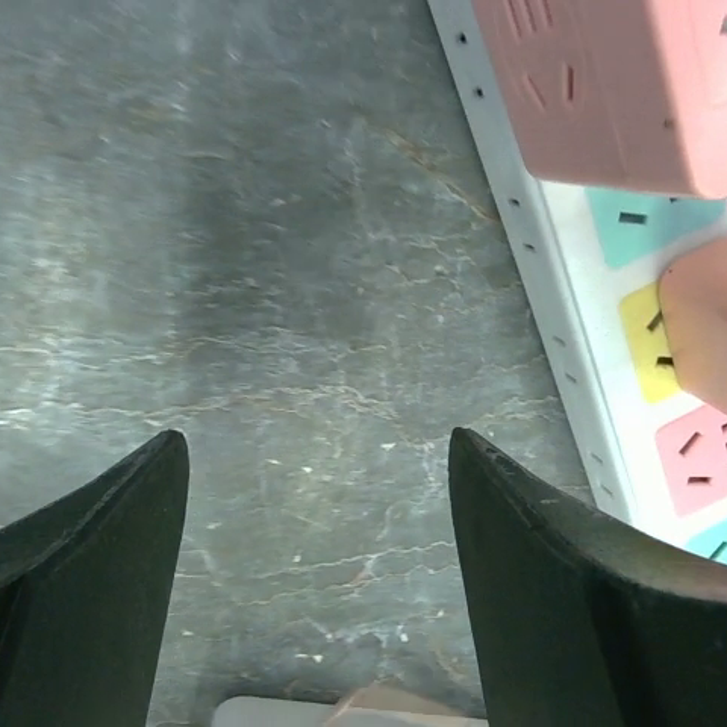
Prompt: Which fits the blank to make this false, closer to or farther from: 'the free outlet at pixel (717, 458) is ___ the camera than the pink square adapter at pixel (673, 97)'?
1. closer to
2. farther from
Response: 1

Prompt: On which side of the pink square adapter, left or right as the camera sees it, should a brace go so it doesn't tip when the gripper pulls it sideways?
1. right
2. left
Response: 2

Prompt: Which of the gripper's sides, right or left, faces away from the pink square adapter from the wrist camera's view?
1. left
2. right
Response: 1

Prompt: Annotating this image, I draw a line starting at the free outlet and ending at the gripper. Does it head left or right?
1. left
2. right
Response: 1

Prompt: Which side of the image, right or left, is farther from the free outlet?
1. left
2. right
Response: 1

